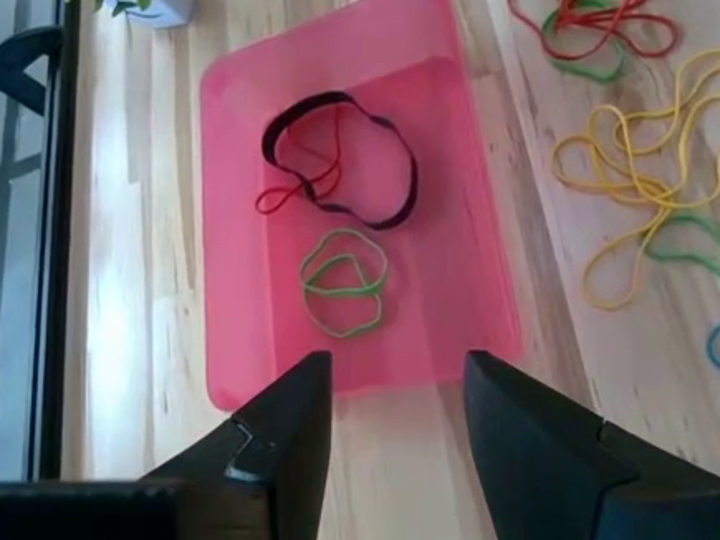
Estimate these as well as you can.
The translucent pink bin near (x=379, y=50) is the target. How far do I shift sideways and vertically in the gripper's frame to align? Right by 0.4 cm; up by 8.5 cm.
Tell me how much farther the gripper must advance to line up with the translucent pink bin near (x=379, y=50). About 33.4 cm.
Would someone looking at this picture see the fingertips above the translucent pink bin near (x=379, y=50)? No.
